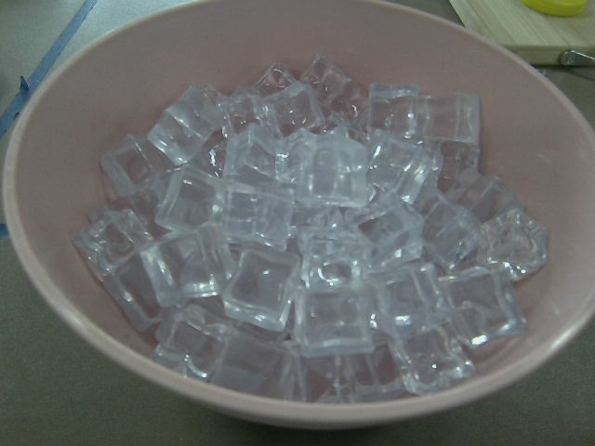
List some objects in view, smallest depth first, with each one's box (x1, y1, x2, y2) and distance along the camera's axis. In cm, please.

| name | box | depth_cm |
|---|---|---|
| clear ice cube | [294, 287, 376, 358] | 14.8 |
| clear ice cube | [377, 263, 450, 340] | 15.2 |
| clear ice cube | [73, 209, 152, 280] | 15.9 |
| clear ice cube | [140, 223, 235, 307] | 16.1 |
| clear ice cube | [220, 183, 294, 251] | 17.1 |
| clear ice cube | [155, 165, 224, 231] | 17.7 |
| clear ice cube | [296, 135, 367, 207] | 18.4 |
| clear ice cube | [100, 135, 173, 197] | 18.4 |
| pink bowl | [4, 0, 595, 428] | 18.5 |
| clear ice cube | [445, 169, 524, 223] | 18.8 |
| clear ice cube | [367, 84, 419, 138] | 21.3 |
| clear ice cube | [264, 82, 324, 137] | 21.4 |
| blue tape | [0, 0, 99, 138] | 31.5 |
| wooden cutting board | [450, 0, 595, 65] | 37.0 |

